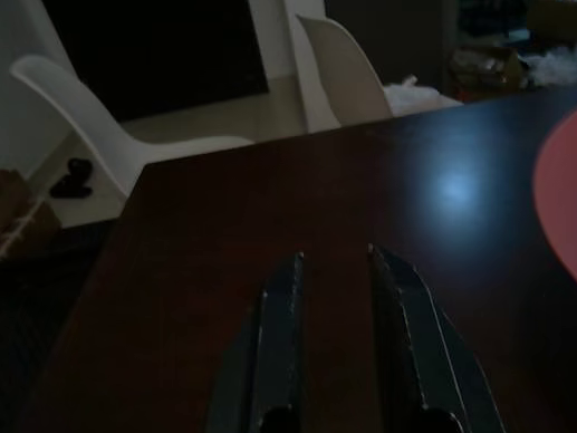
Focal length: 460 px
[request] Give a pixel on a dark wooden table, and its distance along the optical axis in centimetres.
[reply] (272, 219), 38.4 centimeters
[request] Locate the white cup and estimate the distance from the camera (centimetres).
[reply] I don't see a white cup.
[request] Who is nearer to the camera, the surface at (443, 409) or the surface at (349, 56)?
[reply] The closer one is the surface at (443, 409).
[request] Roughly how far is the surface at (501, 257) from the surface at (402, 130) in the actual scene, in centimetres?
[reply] They're about 21.0 centimeters apart.
